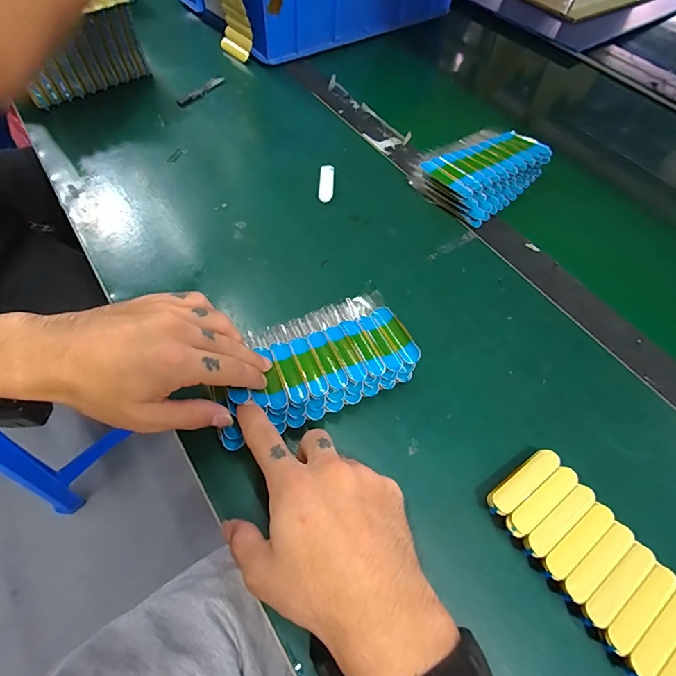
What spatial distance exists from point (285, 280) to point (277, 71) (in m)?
0.39

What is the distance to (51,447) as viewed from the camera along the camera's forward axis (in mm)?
1017

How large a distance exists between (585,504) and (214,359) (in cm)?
26.6

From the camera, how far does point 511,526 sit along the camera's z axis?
0.27 m

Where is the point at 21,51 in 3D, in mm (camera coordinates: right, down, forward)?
(-220, -199, 283)

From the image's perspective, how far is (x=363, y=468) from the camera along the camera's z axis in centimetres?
24.4

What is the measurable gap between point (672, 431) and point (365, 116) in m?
0.49

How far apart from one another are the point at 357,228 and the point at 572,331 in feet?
0.76

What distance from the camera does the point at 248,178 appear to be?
18.32 inches

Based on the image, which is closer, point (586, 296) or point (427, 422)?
point (427, 422)

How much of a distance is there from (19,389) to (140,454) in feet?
2.88

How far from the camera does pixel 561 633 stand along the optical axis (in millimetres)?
253

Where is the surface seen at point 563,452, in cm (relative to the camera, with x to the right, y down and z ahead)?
(17.1, 8.6, 30.9)

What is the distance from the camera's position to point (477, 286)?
0.40 m

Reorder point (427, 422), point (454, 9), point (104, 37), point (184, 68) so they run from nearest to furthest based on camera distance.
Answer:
1. point (427, 422)
2. point (104, 37)
3. point (184, 68)
4. point (454, 9)

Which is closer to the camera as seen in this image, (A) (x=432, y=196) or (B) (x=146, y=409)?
(B) (x=146, y=409)

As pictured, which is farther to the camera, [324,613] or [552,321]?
[552,321]

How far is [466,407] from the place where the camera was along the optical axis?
1.080ft

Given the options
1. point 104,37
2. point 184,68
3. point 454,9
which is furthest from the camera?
point 454,9

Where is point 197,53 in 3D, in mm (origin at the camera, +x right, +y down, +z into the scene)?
(-215, -435, 625)

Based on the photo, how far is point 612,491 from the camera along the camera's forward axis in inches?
11.63

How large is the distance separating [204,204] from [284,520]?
1.151ft

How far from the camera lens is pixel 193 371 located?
244 millimetres
